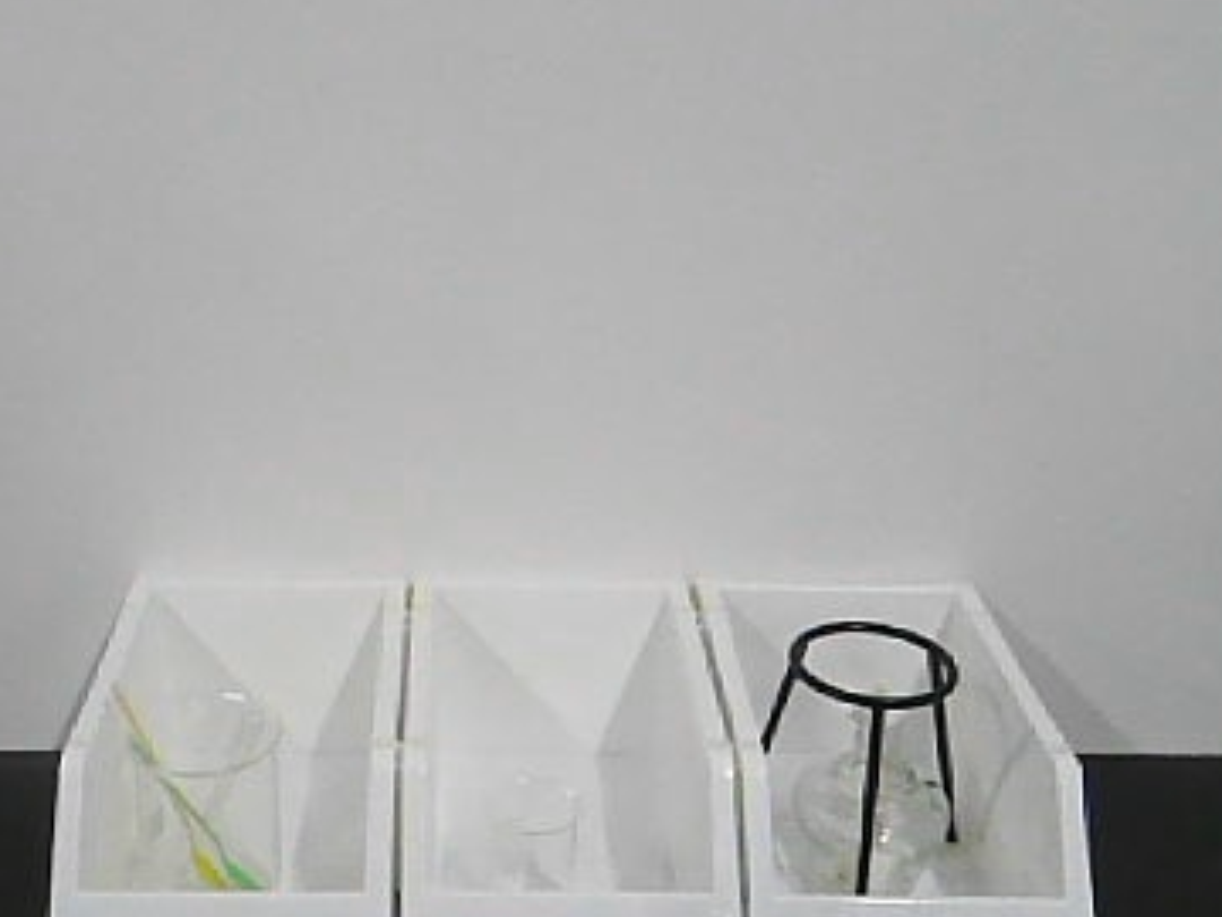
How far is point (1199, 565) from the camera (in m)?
0.939
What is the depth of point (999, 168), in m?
0.848
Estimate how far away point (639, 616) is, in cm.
93.4
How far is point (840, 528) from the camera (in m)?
0.919
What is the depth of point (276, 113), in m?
0.833
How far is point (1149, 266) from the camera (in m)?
0.869
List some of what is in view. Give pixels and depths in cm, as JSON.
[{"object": "yellow green stirring stick", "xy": [215, 860], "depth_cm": 86.6}, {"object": "clear glassware in right bin", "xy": [863, 810], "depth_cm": 85.5}, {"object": "small clear glass beaker", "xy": [531, 813], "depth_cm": 90.4}, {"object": "black wire tripod stand", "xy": [795, 674], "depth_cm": 92.7}, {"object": "large clear glass beaker", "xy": [201, 765], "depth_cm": 96.0}]
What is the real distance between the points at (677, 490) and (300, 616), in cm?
22.1
